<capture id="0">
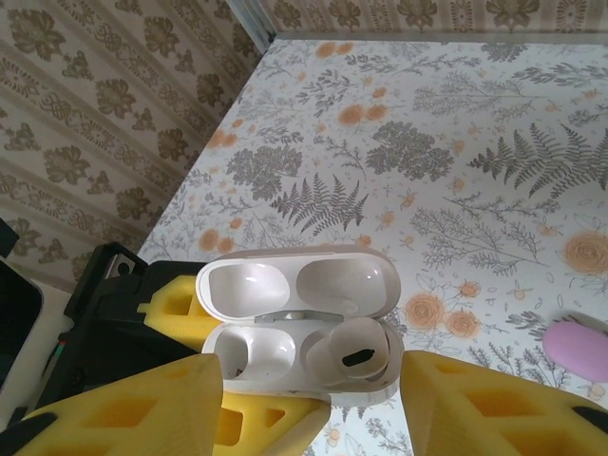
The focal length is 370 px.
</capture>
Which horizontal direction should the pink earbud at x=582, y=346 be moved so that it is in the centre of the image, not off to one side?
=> left
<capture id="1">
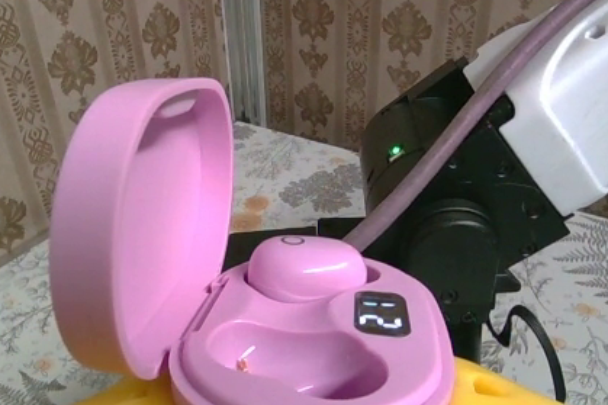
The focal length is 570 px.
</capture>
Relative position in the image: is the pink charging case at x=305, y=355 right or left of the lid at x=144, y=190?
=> right
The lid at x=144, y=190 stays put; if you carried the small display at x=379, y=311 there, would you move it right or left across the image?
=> left
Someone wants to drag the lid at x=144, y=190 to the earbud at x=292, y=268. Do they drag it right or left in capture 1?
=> right
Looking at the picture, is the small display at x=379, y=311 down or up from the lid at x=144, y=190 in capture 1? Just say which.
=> down
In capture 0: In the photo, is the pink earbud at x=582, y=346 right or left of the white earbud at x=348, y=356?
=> right
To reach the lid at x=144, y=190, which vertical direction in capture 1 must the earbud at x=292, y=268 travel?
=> up
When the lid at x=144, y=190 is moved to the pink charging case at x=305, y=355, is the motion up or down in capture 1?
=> down
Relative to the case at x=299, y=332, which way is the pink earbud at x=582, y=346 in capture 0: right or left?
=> right
